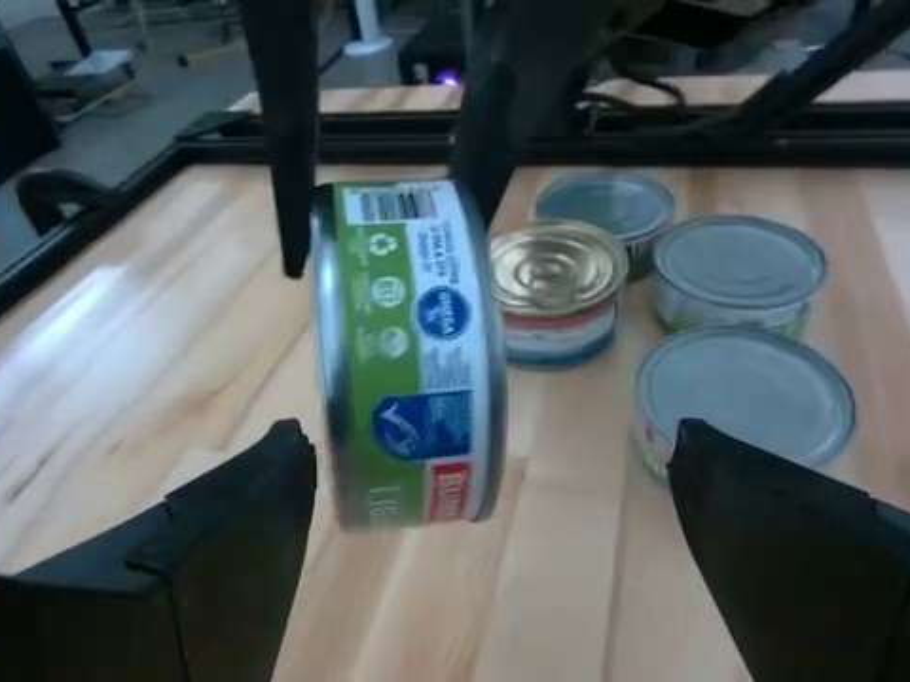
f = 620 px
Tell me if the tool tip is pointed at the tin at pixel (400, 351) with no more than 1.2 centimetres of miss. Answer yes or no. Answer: no
